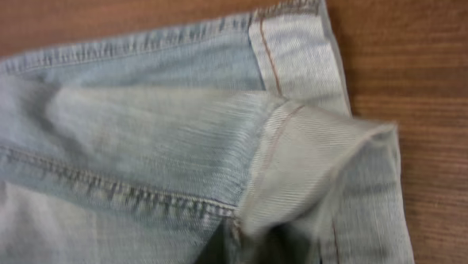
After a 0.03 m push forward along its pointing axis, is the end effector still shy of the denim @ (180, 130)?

Yes.

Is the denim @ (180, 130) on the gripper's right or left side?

Left.

